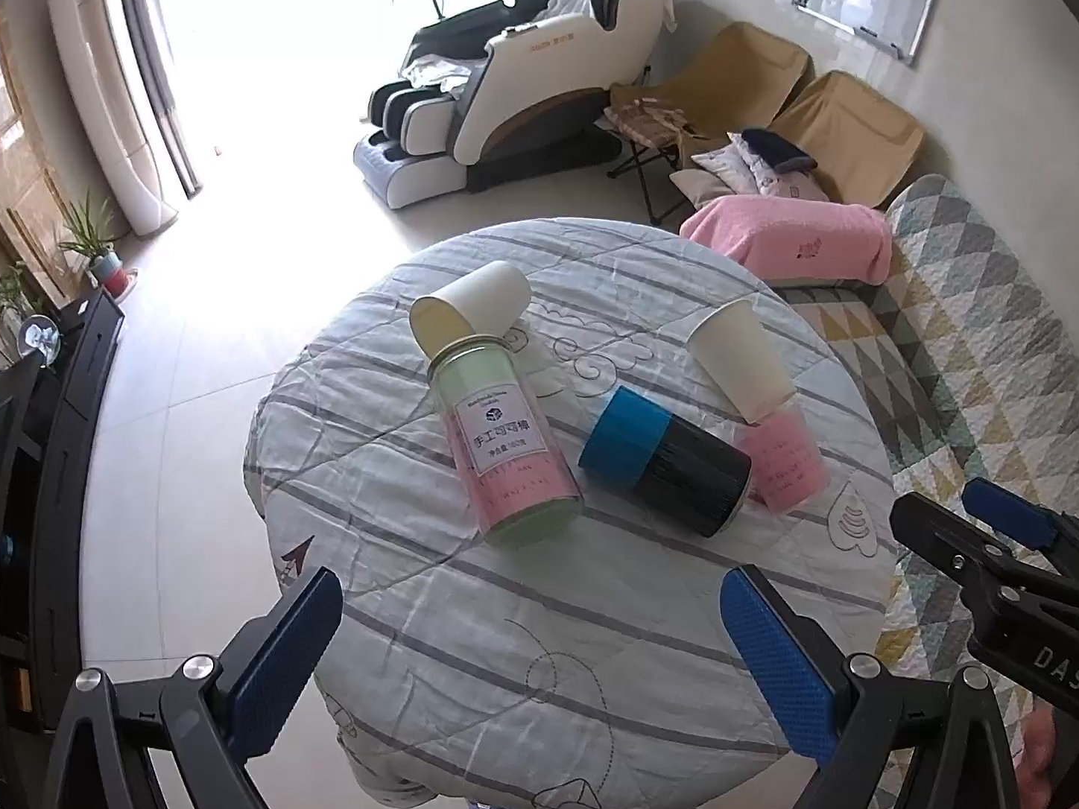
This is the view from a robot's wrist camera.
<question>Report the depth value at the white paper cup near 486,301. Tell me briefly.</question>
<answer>Close to 33.8 cm.</answer>
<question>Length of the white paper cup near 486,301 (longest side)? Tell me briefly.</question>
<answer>Looks like 10.3 cm.</answer>
